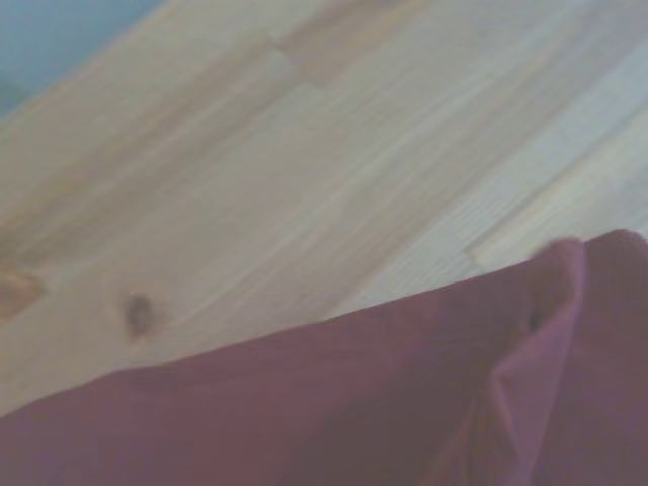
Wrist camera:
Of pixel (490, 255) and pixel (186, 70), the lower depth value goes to pixel (490, 255).
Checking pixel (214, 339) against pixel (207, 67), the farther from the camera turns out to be pixel (207, 67).
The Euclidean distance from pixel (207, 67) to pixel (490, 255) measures 0.158 m.
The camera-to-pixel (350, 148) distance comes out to 0.277 m.
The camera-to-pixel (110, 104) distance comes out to 0.296 m.
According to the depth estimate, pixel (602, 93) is 0.273 m from the camera.
